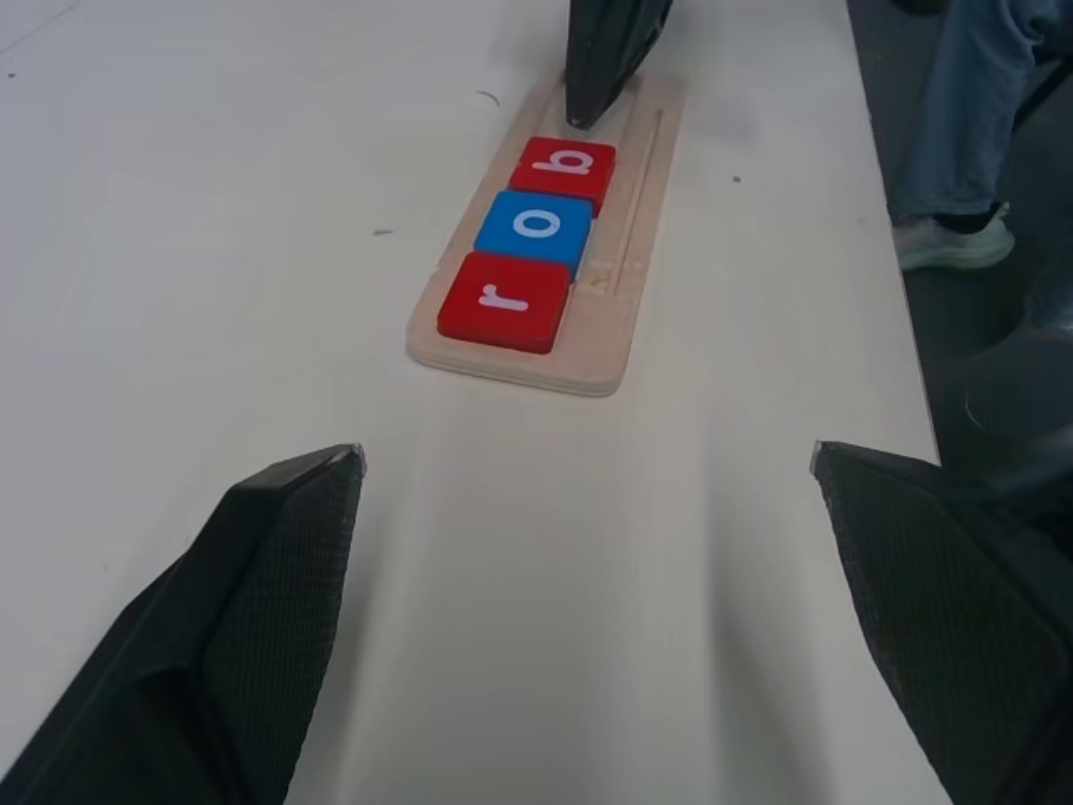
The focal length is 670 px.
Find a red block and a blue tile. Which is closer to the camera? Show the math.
Red block: pixel (557, 166), depth ≈ 23.6 cm
Blue tile: pixel (527, 225), depth ≈ 21.3 cm
Depths: 21.3 < 23.6
Closer to the camera: blue tile
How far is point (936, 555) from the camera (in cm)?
7.4
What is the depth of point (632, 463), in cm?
17.2
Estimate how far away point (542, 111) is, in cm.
27.1
